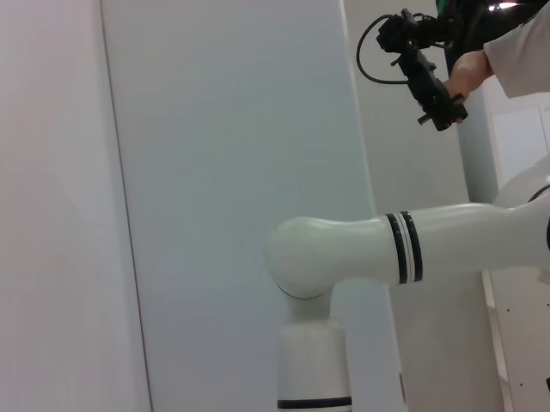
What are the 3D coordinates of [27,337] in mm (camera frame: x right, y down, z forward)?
(-258, 139, 566)

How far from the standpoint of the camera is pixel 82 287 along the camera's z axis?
2.258 ft

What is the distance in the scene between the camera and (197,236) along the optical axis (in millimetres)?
821

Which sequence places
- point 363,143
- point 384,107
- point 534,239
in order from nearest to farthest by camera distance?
point 534,239, point 363,143, point 384,107

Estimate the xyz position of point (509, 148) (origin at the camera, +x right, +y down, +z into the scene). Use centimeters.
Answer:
(108.5, -27.5, 239.2)

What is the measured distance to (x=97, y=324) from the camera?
2.320 ft

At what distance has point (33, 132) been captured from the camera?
0.635 meters

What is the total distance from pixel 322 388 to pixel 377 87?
134.2cm

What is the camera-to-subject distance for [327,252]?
20.33 inches

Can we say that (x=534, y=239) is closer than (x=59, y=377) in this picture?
Yes

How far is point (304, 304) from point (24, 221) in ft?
1.068

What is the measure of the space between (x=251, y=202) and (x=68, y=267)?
28.4 centimetres

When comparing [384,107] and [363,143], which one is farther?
[384,107]

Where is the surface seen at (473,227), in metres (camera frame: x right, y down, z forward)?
(0.197, 0.018, 0.510)

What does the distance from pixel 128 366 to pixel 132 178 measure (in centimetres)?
28.6

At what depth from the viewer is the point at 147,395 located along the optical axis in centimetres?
81.2

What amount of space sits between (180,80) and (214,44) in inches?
3.10

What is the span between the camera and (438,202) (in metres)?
1.698

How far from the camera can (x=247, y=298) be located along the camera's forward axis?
80.8cm

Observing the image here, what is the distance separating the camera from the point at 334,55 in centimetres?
81.5

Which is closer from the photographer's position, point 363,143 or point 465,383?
point 363,143

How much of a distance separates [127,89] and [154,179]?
15.2cm

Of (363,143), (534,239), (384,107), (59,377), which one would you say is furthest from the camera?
(384,107)
